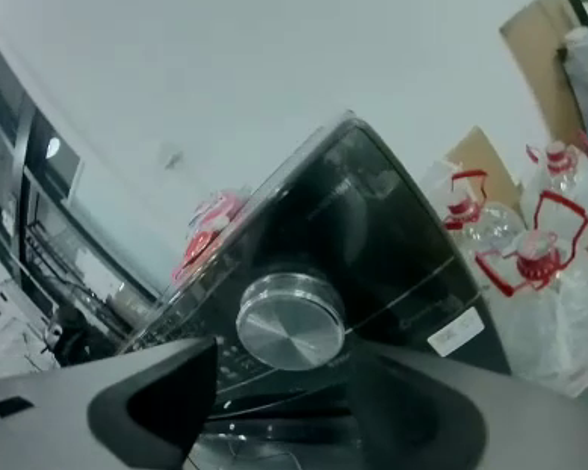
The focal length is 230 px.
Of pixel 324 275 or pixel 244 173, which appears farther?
pixel 244 173

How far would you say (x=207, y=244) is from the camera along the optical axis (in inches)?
14.18

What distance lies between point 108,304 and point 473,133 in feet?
9.844

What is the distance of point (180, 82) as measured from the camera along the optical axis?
2.345ft

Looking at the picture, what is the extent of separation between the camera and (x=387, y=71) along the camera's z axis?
646 mm

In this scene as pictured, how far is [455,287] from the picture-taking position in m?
0.119

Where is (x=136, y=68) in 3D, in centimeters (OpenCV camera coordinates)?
(-63.6, -68.2, 68.8)

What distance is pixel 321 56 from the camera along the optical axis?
2.123 feet

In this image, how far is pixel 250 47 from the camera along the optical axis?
2.124 ft

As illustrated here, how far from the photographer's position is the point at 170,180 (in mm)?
908

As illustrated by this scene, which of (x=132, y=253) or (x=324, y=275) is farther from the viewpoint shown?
(x=132, y=253)

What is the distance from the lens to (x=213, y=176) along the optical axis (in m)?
0.881

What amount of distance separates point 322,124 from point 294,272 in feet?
2.507

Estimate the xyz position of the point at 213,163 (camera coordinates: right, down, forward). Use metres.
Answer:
(-0.319, -0.285, 0.857)

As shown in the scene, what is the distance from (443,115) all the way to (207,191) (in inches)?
37.86

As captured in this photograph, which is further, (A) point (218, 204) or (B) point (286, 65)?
(B) point (286, 65)

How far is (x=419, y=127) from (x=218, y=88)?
73.8 cm

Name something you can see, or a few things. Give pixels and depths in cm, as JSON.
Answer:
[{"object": "dial", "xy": [290, 318], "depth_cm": 11.5}]
